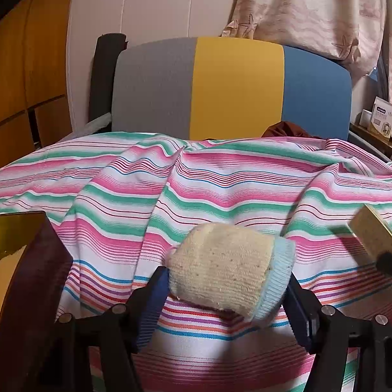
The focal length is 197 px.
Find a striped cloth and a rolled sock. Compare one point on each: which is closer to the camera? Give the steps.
Striped cloth: pixel (224, 186), depth ≈ 24.9 cm
Rolled sock: pixel (229, 270), depth ≈ 9.8 cm
Compare the depths: 9.8 < 24.9
Closer: rolled sock
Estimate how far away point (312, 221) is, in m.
0.18
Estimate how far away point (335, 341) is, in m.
0.05
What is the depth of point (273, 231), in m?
0.18
